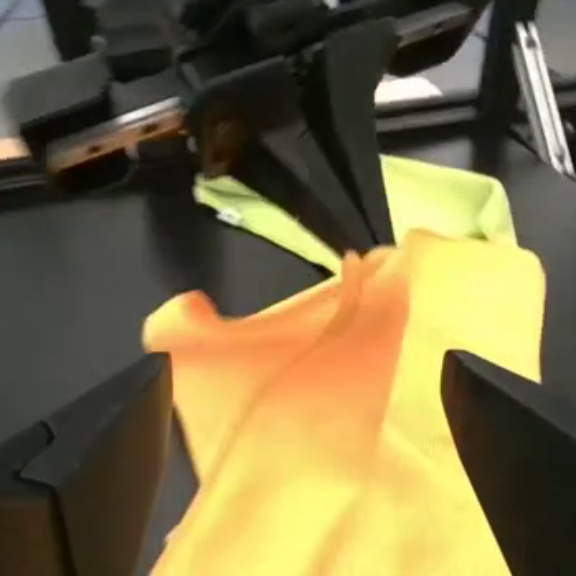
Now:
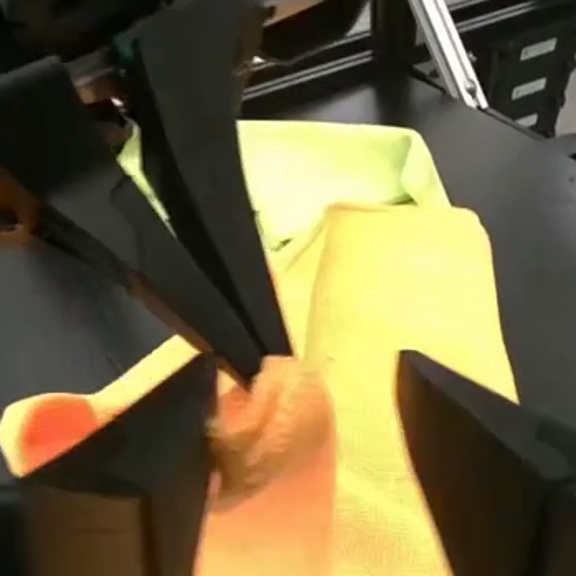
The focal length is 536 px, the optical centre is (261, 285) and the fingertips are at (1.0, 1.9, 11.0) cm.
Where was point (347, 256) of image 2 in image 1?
[420, 272]
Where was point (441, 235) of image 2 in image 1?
[503, 267]
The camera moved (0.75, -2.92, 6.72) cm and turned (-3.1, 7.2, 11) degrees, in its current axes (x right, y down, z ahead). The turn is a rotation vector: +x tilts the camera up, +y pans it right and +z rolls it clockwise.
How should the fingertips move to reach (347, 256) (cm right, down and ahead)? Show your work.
In image 1: (420, 272)
Lens distortion: small
With the camera's turn undone = (420, 272) rotated by (3.1, -7.2, -11) degrees = (342, 221)
Disparity in y = 221 - 256 = -35 px
Pixels from centre = 221 - 285 = -64 px
Depth = (focal length * move down - pixels from centre * move ahead) / disparity = (536 * (-2.92) - (-64) * 6.72) / (-35) = (-1565.12 - (-430.08)) / (-35) = -1135.04 / (-35) = 32.4 cm
Right of the camera = (x - centre x) * depth / focal length = (347 - 261) * 32.4 / 536 = 5.2 cm
Down from the camera = (y - centre y) * depth / focal length = (256 - 285) * 32.4 / 536 = -1.8 cm
Offset = (right, down, depth) - fingertips = (5.2, -1.8, 32.4) - (1.0, 1.9, 11.0) = (4.2, -3.7, 21.4) cm
Would the fingertips close on that exact spot? no
